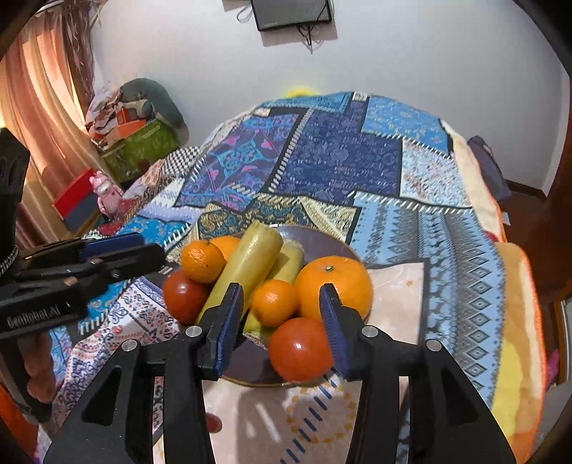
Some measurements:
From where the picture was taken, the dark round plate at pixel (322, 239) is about 0.251 m away.
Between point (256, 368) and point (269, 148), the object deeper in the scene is point (269, 148).
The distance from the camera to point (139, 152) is 1.162 m.
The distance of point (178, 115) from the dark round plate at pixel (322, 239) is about 1.538 m.
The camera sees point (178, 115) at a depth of 1.273 m.
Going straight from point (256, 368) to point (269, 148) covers 0.389 m.
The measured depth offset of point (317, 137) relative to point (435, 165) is 0.090 m.
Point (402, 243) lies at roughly 0.222 m from the camera.
